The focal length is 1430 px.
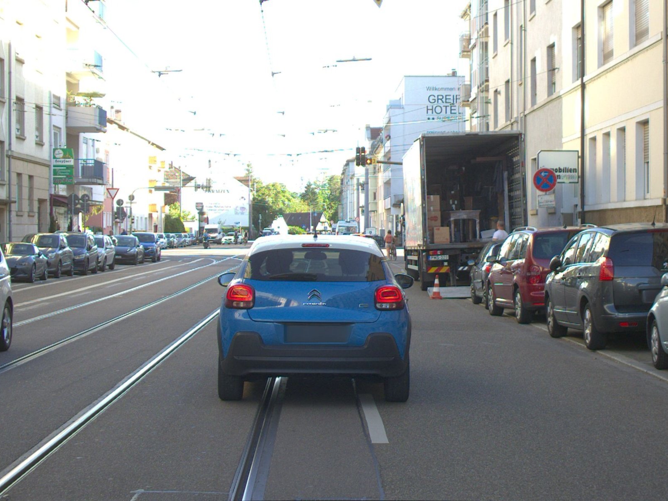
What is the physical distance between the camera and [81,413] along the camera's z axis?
1187 cm

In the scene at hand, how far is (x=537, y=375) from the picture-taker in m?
15.2

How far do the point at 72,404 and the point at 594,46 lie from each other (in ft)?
101

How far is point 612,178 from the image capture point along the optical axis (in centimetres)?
3693

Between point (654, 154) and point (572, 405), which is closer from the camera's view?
point (572, 405)

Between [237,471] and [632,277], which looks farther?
[632,277]

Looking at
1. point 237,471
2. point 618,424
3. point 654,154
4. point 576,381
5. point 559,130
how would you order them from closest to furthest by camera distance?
point 237,471 → point 618,424 → point 576,381 → point 654,154 → point 559,130

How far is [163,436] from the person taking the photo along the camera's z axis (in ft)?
34.3

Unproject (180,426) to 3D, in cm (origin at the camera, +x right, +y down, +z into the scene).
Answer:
(-119, 136, 1114)

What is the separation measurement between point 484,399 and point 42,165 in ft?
172

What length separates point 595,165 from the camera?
130 feet

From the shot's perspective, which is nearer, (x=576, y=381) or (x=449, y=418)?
(x=449, y=418)

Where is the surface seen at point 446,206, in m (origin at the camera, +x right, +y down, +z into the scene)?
(2.89, -1.12, 36.69)

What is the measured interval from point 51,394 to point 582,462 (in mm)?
5635

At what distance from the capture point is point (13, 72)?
58348 millimetres

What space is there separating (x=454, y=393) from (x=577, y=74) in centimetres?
3005

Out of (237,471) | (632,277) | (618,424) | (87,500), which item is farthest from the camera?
(632,277)

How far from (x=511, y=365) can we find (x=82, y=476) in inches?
324

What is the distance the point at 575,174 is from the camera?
39294 millimetres

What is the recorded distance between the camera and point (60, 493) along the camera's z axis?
325 inches

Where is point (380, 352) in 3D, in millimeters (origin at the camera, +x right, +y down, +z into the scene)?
(383, 843, 11823)

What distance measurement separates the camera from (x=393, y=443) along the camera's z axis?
10265 mm

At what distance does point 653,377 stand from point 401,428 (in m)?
5.02
